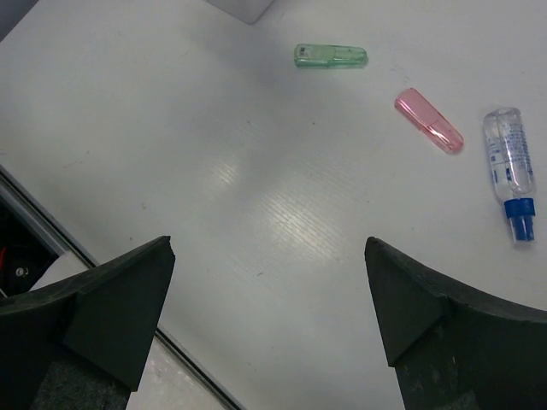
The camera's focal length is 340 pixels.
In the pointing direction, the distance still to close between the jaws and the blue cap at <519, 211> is 109 millimetres.
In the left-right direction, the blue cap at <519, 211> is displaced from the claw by 222 millimetres to the right.
